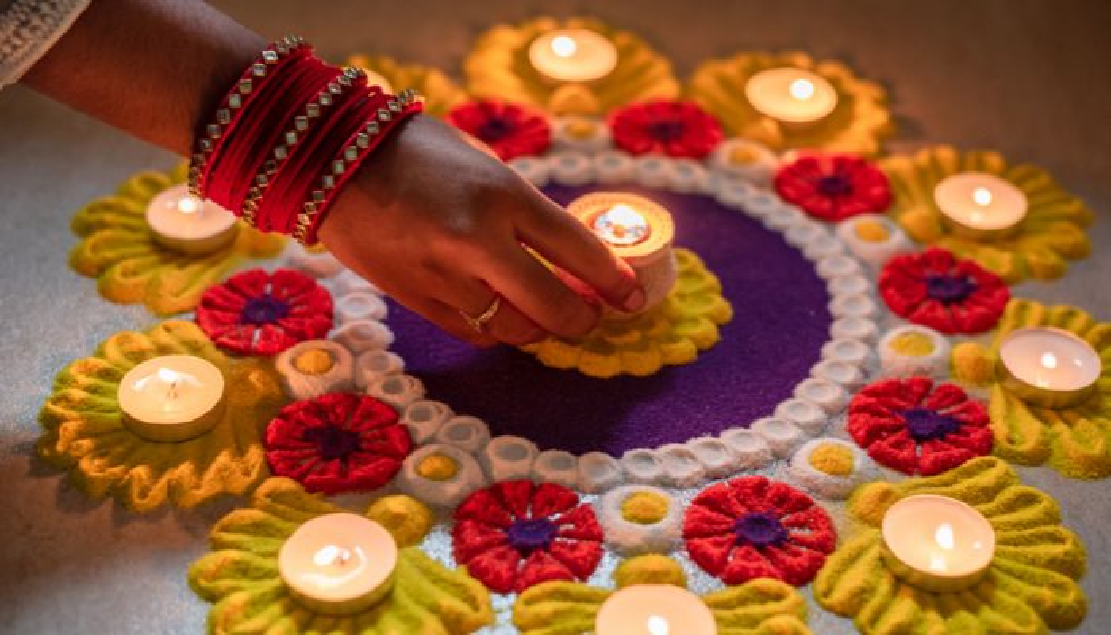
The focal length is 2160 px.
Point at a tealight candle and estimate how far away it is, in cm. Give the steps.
Pixel: (634, 238)
Opposite edges: (599, 192), (670, 291)
Apparent span = sqrt((670 - 599)^2 + (291 - 192)^2) = 122 px
Physical span: about 4.4 cm
Depth = focal length * physical span / apparent span = 2160 * 4.4 / 122 = 77.9 cm
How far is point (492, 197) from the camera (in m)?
0.72
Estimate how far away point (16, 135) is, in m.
0.88
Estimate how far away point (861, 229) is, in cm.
84.5
